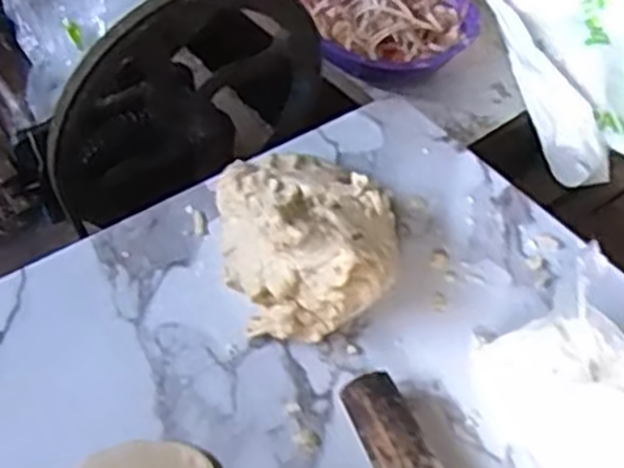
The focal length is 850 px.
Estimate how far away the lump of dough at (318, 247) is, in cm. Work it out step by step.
Edges: (306, 154), (306, 343)
Real size ≈ 13.2 cm
Size in pixels = 343 - 154 = 189 px
Distance from the camera = focal length · real size / size in pixels = 850 · 13.2 / 189 = 59.4 cm
